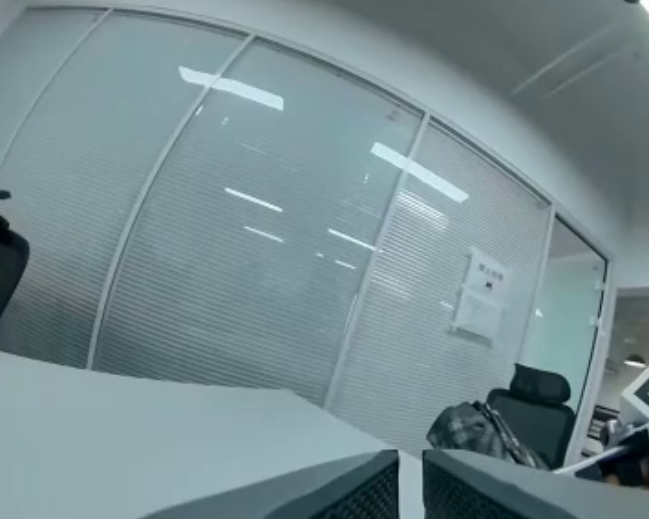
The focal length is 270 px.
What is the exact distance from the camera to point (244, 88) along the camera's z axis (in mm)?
1362

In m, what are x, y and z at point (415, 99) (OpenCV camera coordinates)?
(0.468, -0.947, 1.485)

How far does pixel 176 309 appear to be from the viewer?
1.145 metres

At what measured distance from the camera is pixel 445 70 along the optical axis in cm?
159.9

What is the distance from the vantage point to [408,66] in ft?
5.108

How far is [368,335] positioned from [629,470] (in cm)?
117.6

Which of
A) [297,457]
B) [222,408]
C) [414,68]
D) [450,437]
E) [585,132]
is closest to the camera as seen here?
[450,437]

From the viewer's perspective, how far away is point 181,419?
55.3 cm

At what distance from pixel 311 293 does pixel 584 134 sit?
271.7 centimetres

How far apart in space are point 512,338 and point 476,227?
0.713m

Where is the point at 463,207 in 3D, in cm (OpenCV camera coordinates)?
(75.1, -31.9, 142.2)

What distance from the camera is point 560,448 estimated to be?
77.6 cm

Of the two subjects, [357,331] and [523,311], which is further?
[523,311]

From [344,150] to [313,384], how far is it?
1116 millimetres

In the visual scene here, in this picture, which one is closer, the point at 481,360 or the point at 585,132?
the point at 481,360

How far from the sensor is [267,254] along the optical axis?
1.238 m

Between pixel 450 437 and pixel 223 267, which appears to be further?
pixel 223 267

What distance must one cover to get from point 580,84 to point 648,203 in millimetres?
1279

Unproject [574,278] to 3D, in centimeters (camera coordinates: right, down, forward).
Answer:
(184.7, 5.9, 152.6)

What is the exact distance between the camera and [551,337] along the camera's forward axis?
1403 millimetres

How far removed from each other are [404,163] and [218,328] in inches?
46.84

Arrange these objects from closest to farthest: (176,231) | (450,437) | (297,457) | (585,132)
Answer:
1. (450,437)
2. (297,457)
3. (176,231)
4. (585,132)

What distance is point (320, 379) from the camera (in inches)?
46.01
